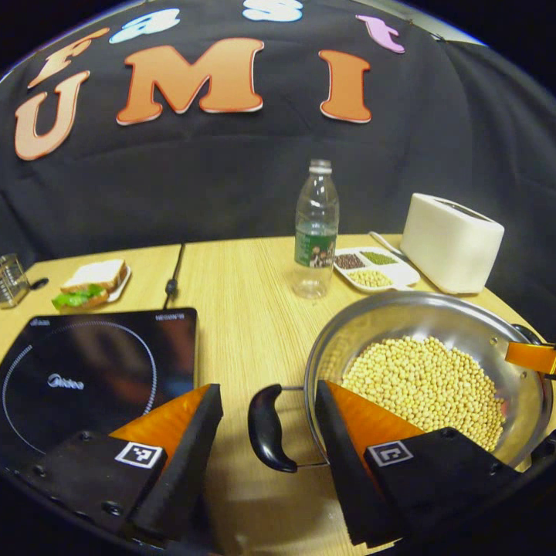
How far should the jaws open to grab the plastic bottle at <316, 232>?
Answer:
6.1 centimeters
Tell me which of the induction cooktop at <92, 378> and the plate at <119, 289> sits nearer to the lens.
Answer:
The induction cooktop
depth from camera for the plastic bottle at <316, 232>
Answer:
32.9 centimeters
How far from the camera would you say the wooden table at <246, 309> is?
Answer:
37.3 centimeters
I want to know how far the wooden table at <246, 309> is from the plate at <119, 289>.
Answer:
24.6 centimeters
